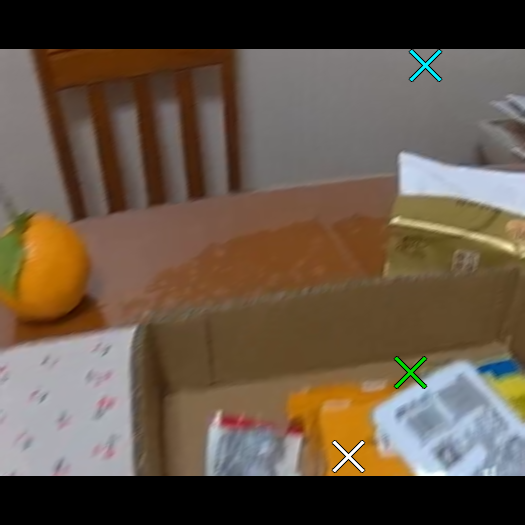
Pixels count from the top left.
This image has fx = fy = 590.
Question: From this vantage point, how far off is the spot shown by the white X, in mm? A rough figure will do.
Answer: 276 mm

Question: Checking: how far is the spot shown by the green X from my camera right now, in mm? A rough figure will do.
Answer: 368 mm

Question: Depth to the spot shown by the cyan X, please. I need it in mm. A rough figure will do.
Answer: 1256 mm

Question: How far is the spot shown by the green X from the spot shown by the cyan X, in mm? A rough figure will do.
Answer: 1068 mm

